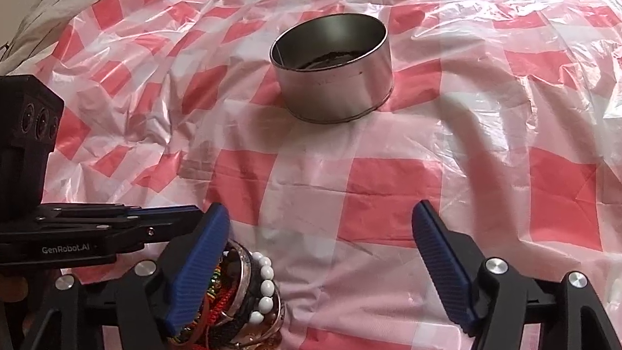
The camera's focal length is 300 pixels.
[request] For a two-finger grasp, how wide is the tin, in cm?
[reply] 9.1
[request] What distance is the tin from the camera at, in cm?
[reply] 21.7
